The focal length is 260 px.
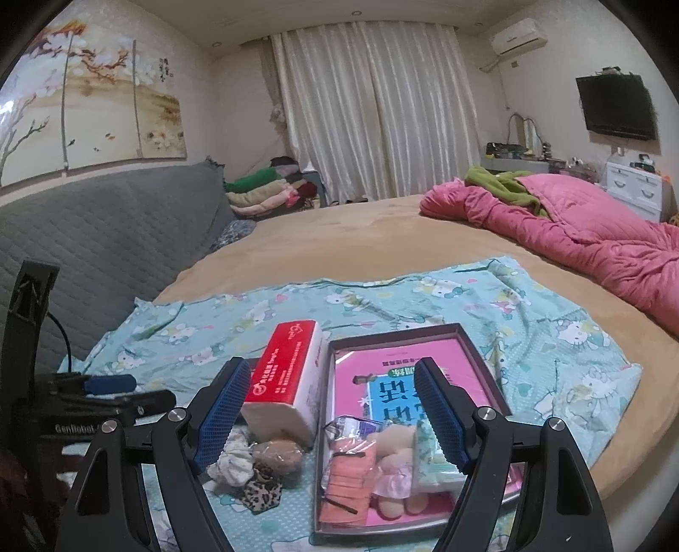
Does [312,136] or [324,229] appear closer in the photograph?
[324,229]

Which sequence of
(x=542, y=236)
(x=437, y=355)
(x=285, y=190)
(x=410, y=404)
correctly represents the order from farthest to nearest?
(x=285, y=190), (x=542, y=236), (x=437, y=355), (x=410, y=404)

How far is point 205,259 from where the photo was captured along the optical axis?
117.3cm

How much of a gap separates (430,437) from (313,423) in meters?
0.144

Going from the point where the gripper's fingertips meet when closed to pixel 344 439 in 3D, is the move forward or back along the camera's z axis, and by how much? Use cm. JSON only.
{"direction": "forward", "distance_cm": 9.9}

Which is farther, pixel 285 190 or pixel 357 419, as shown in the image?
pixel 285 190

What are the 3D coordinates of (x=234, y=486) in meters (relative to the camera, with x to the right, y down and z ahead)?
(-0.124, 0.241, 0.238)

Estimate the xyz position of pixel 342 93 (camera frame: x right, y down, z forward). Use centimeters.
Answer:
(8.4, -212.9, 225.1)

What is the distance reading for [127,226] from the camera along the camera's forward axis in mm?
805

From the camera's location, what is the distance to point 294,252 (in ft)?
3.252

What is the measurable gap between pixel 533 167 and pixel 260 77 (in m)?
3.096

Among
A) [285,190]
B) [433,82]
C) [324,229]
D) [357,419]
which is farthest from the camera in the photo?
[433,82]

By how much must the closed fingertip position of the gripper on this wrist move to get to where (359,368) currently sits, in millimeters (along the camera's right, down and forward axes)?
(37, 84, 264)

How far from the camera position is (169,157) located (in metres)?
1.384

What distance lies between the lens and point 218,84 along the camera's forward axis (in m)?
2.116

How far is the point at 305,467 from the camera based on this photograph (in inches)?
10.36

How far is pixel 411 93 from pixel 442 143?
0.702 m

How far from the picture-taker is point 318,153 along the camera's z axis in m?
2.563

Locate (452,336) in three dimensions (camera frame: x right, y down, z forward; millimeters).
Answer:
(200, 77, 409)

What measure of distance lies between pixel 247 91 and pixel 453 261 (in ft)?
9.756

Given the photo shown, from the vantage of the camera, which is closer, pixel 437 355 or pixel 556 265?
pixel 437 355

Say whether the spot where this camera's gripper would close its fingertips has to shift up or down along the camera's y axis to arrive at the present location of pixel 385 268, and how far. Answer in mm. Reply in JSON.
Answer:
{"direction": "up", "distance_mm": 98}

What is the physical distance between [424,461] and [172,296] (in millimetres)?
933

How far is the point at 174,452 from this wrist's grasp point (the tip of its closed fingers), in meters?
0.089

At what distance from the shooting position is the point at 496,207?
0.817 m

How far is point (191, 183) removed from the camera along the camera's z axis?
1.364 m

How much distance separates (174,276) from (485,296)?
119.8 cm
